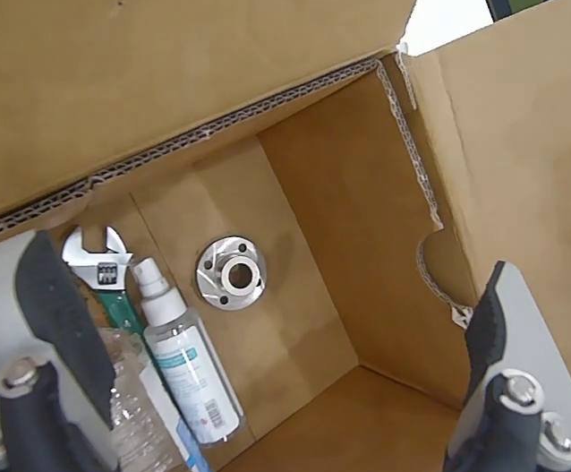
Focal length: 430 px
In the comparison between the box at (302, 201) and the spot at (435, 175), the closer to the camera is the spot at (435, 175).
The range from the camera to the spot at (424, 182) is 0.225m.
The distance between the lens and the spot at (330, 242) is 0.325m.
